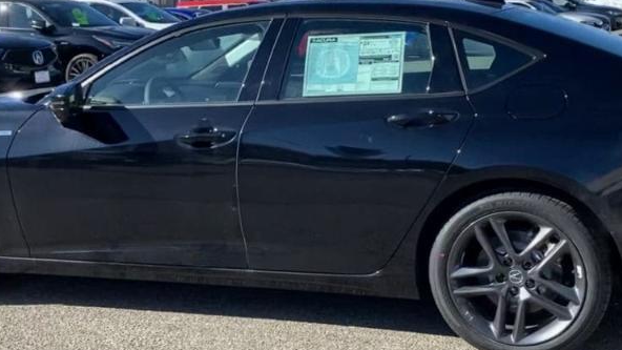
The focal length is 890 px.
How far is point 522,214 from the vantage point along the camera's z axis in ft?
12.0

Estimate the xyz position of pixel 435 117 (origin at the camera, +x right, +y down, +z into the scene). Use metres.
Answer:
(0.53, -0.25, 3.79)

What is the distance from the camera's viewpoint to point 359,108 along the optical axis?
12.9 ft

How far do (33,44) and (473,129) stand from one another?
10.1 metres

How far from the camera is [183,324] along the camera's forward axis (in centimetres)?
436

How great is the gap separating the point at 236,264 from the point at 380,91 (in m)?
1.04

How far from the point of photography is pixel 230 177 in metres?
4.04

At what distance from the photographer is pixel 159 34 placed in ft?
14.6

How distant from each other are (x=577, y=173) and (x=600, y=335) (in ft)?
2.94

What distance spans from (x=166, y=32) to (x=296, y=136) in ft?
3.13

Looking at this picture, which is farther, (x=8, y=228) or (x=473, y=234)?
(x=8, y=228)

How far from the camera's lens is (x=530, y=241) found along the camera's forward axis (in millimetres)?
3733

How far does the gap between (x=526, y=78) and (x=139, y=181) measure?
6.02 ft

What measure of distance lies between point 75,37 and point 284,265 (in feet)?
36.4

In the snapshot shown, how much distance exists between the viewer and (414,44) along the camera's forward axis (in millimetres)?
3989

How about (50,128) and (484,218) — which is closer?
(484,218)

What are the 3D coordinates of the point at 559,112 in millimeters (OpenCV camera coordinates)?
(1021, -255, 3645)

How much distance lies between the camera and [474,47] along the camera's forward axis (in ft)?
12.8

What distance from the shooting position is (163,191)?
4176 millimetres

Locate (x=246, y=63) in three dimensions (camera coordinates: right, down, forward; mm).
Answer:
(-306, -529, 4221)
